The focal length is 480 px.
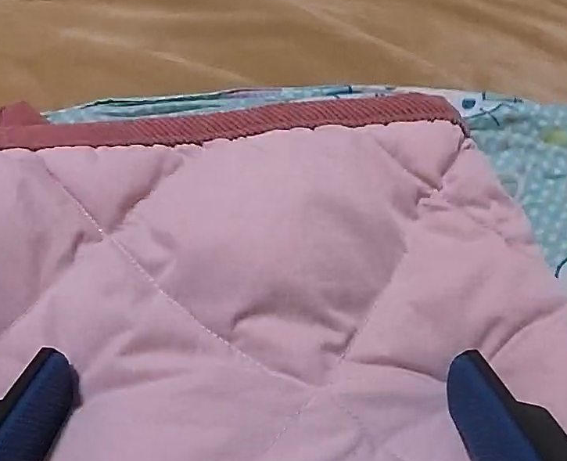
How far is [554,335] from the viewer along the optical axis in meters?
0.109

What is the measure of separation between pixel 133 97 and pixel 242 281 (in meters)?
0.164

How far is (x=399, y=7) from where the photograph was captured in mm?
281

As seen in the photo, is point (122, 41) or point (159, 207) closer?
point (159, 207)

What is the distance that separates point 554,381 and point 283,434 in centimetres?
6.8

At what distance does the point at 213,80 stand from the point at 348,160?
136 millimetres

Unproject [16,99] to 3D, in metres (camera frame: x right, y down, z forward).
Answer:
(-0.162, -0.080, 0.252)

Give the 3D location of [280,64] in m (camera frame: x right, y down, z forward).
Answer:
(-0.001, -0.088, 0.245)

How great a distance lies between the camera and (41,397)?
0.297ft

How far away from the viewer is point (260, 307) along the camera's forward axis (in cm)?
11.1

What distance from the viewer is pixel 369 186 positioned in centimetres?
12.8

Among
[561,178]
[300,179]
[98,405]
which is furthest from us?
[561,178]

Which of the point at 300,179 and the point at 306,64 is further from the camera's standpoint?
the point at 306,64

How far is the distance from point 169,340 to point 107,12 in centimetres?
28.5

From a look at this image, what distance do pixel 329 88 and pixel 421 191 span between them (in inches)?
4.34

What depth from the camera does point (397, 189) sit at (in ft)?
0.430

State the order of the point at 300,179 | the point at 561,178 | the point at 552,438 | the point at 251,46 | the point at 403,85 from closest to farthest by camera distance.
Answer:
the point at 552,438, the point at 300,179, the point at 561,178, the point at 403,85, the point at 251,46

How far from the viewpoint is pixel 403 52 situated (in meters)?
0.249

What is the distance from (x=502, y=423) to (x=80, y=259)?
0.360 feet

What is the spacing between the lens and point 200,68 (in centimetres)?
24.8

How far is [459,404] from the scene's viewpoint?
0.325ft

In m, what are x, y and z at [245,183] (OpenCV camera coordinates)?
(-0.010, -0.012, 0.126)

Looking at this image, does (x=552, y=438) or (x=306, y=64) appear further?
(x=306, y=64)
